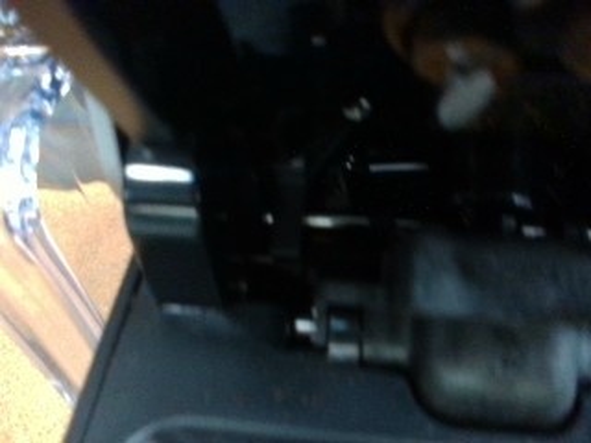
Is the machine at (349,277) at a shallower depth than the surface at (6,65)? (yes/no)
yes
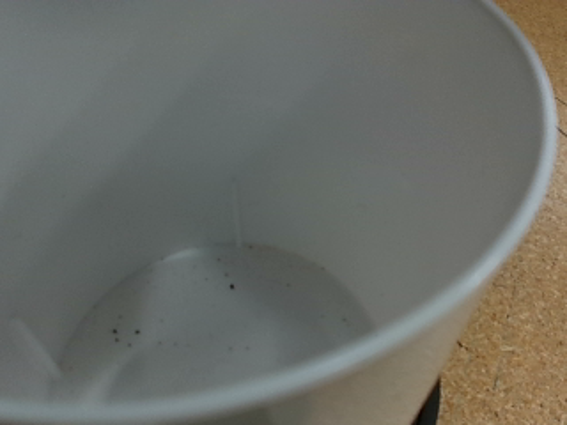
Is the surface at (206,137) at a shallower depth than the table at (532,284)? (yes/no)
yes
